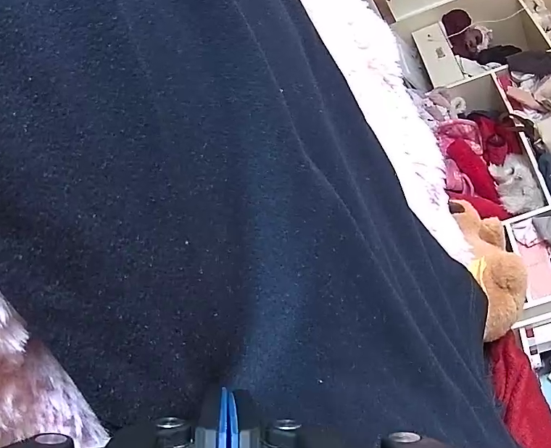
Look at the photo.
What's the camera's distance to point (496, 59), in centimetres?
252.7 centimetres or so.
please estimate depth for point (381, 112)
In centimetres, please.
About 44.9 centimetres from the camera.
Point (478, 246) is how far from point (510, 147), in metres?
Just about 1.708 metres.
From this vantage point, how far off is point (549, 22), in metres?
2.461 metres, roughly.
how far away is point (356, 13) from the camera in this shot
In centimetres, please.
Roughly 48.3 centimetres.
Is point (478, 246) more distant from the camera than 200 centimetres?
nope
